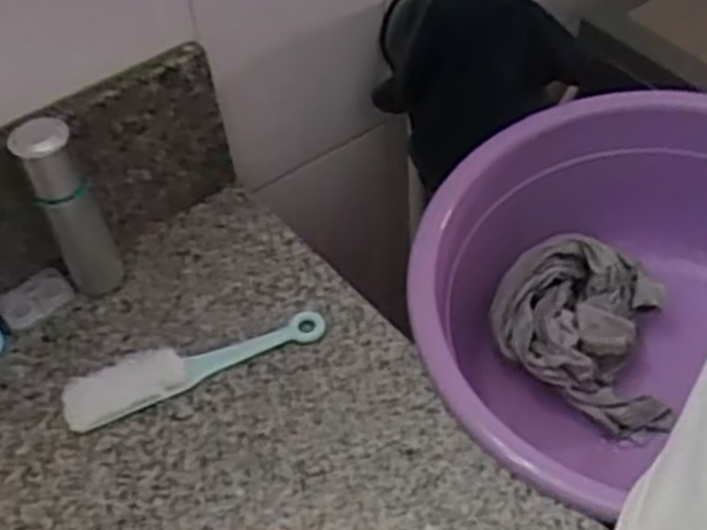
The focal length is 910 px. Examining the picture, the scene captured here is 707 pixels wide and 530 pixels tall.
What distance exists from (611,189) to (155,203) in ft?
1.501

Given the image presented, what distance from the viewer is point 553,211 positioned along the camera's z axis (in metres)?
0.923

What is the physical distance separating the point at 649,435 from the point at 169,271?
0.459m

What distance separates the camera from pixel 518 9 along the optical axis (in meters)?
0.866

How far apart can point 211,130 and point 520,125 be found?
0.282m

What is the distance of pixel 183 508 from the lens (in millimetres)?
653

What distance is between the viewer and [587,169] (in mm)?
891

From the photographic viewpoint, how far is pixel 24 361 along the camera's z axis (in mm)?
748

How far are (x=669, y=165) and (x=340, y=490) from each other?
50.8 centimetres

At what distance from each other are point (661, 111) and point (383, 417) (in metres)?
0.401

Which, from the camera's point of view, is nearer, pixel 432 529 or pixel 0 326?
pixel 432 529

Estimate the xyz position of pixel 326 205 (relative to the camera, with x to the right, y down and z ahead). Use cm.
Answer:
(-2.8, -6.2, 95.5)

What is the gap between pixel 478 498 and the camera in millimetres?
643

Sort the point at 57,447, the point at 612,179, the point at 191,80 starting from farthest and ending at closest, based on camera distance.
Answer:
the point at 612,179 > the point at 191,80 > the point at 57,447

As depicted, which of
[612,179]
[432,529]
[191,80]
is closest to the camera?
[432,529]

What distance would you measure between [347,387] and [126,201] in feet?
0.855

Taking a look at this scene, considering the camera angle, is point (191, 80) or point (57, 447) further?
point (191, 80)

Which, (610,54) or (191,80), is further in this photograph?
(610,54)

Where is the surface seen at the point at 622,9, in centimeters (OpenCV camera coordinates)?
(32.9, -31.2, 109.3)

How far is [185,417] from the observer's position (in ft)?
2.308

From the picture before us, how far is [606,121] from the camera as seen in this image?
2.786 ft

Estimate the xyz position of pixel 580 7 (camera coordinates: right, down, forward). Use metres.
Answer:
(0.268, -0.305, 1.060)

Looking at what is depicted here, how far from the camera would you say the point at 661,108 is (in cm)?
84.0
